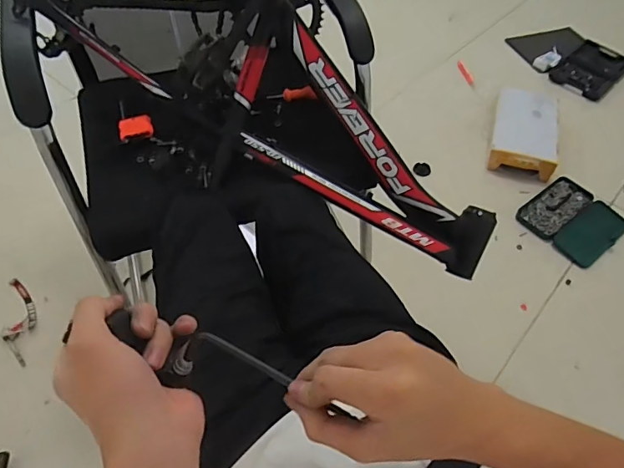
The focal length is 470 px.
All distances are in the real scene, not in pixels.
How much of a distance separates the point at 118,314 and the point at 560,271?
1186 mm

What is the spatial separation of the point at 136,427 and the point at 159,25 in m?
0.774

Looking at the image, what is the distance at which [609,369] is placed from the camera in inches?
40.72

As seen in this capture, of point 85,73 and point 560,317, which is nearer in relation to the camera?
point 85,73

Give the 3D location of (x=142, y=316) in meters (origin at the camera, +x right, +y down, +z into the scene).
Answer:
(-0.112, 0.055, 0.324)

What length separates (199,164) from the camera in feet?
2.663

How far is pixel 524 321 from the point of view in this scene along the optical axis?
3.776 ft

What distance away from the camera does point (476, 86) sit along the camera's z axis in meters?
1.682

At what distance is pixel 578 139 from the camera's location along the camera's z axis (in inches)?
54.97

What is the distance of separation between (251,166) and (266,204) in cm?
10.2

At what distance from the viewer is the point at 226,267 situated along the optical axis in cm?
61.7

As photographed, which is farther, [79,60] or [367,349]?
[79,60]

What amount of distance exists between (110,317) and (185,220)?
1.084 feet

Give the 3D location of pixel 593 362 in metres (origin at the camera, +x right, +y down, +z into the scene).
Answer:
(0.645, 0.294, 1.044)

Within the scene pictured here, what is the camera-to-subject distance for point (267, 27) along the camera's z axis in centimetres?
77.1

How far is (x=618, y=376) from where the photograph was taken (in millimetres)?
1023

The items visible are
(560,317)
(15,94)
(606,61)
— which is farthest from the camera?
(606,61)

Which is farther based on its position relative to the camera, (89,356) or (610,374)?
(610,374)

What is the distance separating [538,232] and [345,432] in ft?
3.830

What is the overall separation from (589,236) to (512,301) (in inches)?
11.88

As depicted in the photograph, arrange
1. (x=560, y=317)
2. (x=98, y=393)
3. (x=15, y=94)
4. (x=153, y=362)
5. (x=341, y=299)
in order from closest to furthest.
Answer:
1. (x=98, y=393)
2. (x=153, y=362)
3. (x=341, y=299)
4. (x=15, y=94)
5. (x=560, y=317)

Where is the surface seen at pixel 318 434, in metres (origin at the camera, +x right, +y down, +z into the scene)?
(0.004, 0.124, 0.295)

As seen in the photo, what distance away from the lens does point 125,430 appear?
27.5cm
